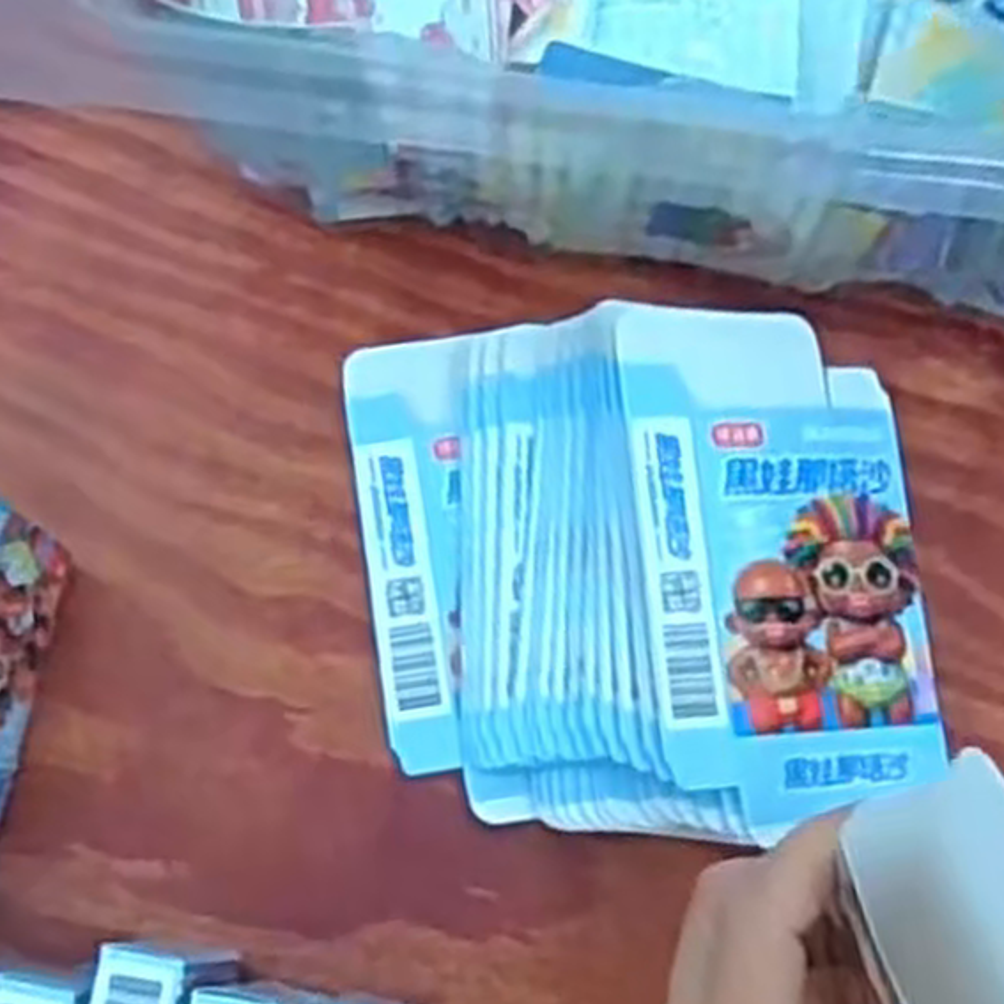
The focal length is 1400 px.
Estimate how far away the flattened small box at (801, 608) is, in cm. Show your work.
Opposite edges: (725, 313), (873, 794)
True size: about 13.9 cm
Apparent size = sqrt((873 - 725)^2 + (794 - 313)^2) = 503 px
Distance from the camera = focal length * true size / apparent size = 1400 * 13.9 / 503 = 38.7 cm
